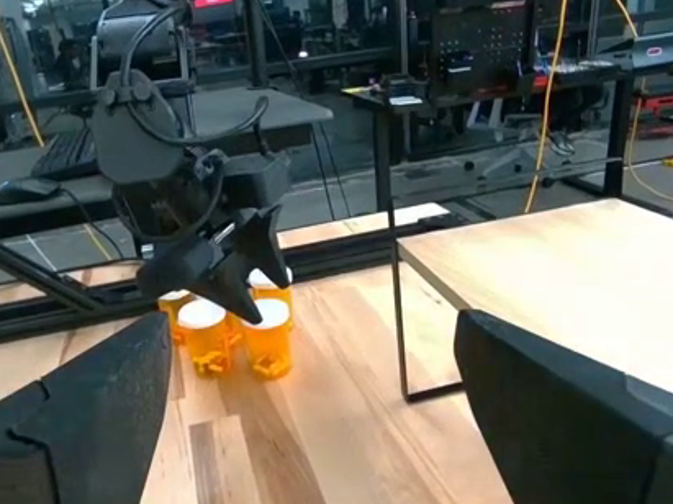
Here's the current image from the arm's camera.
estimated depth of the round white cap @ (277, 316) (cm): 49.0
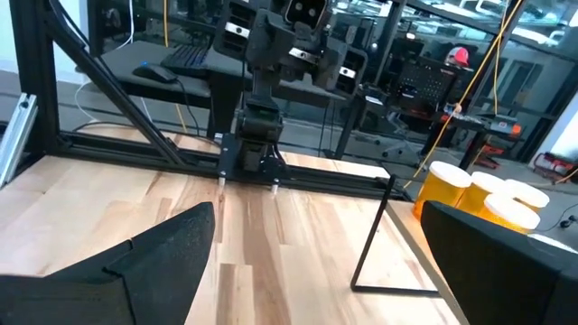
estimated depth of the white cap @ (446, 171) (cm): 33.0
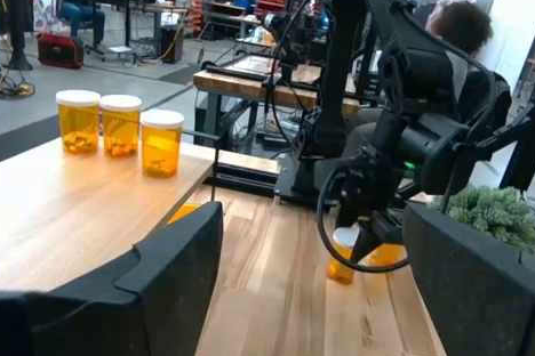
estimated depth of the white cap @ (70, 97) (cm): 42.1
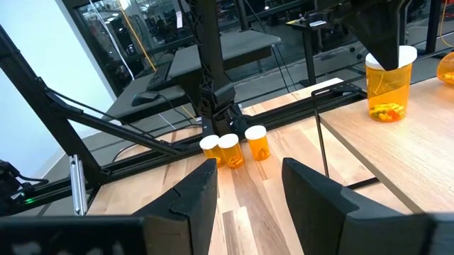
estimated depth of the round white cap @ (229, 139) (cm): 50.4
